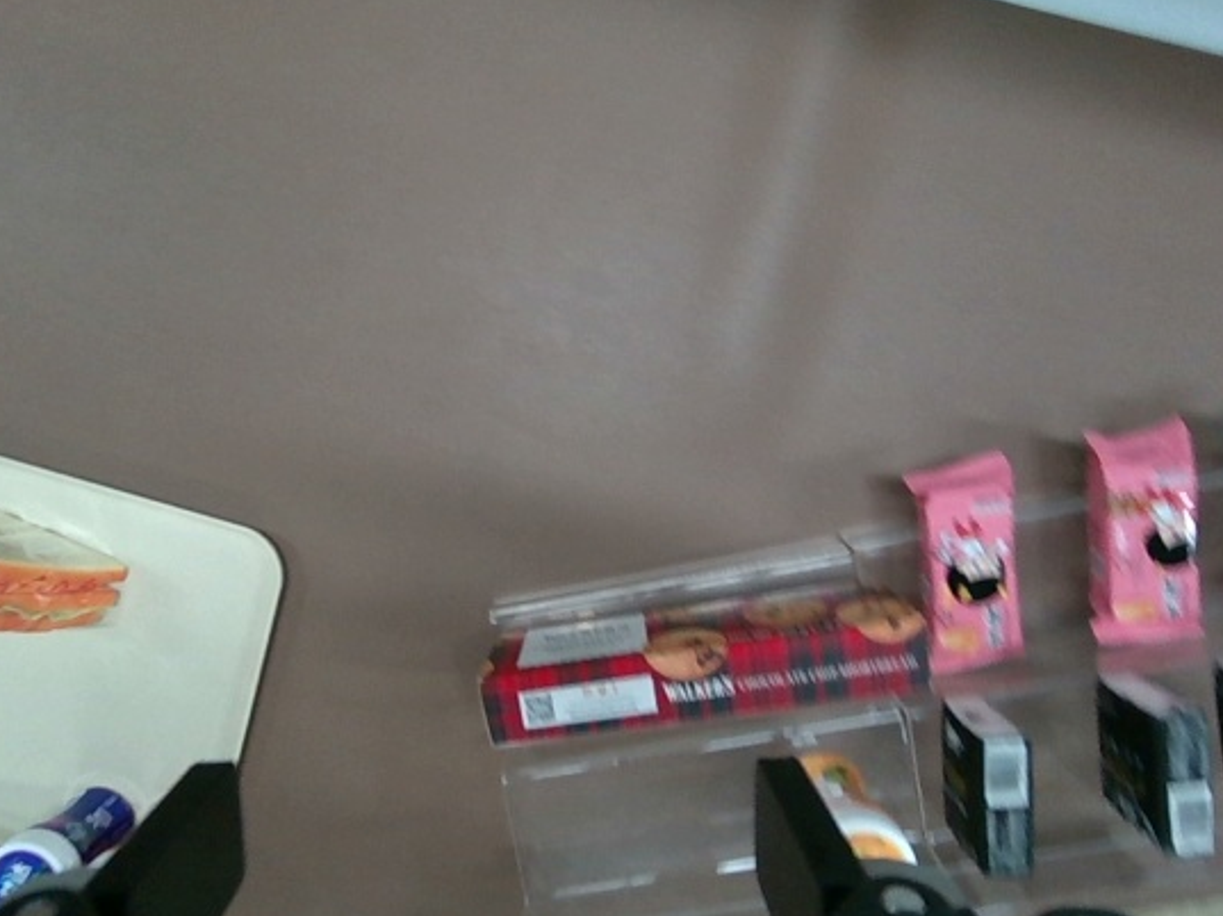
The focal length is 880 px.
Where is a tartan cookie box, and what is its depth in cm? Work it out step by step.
Location: (766, 652)
Edge pixels: (481, 692), (925, 631)
Apparent size = √((925 - 481)² + (692 - 631)²) = 448 px
Physical size ≈ 23.9 cm
Depth = focal length · physical size / apparent size = 880 · 23.9 / 448 = 46.9 cm
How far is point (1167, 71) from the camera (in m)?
0.541
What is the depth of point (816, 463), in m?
0.569
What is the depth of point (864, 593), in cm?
52.6
